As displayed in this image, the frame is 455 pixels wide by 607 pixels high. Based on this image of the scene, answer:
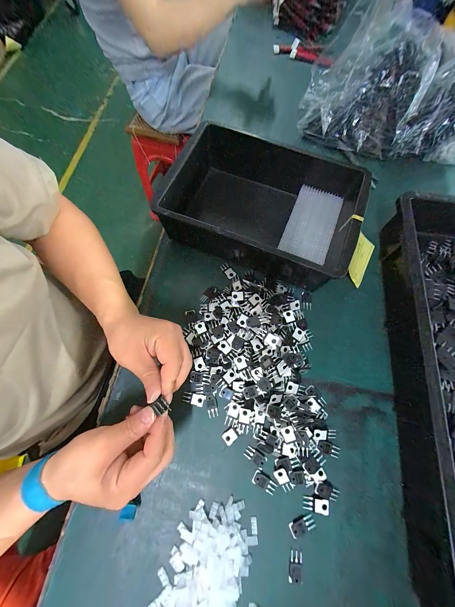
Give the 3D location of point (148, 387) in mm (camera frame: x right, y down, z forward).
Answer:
(-88, 92, 224)

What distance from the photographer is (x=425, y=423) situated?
283mm

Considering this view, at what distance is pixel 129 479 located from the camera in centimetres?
19.2

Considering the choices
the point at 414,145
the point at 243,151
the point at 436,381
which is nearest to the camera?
the point at 436,381

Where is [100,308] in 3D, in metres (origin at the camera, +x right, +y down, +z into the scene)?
(-0.165, 0.006, 0.264)

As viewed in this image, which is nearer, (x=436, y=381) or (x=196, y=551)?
(x=196, y=551)

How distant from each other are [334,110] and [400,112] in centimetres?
12.9

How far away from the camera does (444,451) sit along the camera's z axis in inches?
10.78

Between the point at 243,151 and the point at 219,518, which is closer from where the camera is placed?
the point at 219,518

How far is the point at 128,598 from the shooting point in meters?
0.241

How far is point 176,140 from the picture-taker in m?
0.780

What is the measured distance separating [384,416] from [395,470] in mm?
64

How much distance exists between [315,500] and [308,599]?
0.308 feet

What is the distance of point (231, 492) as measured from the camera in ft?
0.880

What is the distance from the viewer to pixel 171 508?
0.263 meters

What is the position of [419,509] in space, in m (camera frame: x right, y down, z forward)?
(0.241, 0.259, 0.259)

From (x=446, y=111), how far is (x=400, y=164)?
9.8cm

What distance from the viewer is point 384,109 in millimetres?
394

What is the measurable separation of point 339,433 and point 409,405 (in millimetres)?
109

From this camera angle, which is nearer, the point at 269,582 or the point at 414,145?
the point at 269,582

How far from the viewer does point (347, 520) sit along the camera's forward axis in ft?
0.854

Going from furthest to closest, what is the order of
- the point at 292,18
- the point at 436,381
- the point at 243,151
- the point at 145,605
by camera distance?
the point at 292,18, the point at 243,151, the point at 436,381, the point at 145,605

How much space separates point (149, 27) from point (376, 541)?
1.176m
